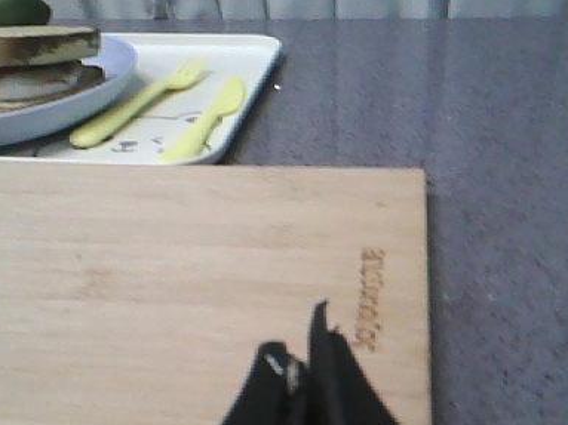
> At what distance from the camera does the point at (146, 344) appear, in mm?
Around 280 mm
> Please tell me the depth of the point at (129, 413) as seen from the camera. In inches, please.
Around 10 in
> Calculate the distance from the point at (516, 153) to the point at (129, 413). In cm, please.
Around 29 cm
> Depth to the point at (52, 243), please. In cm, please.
Around 35 cm
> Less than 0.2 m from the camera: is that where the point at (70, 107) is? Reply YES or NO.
NO
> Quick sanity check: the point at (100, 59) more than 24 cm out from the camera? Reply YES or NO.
YES
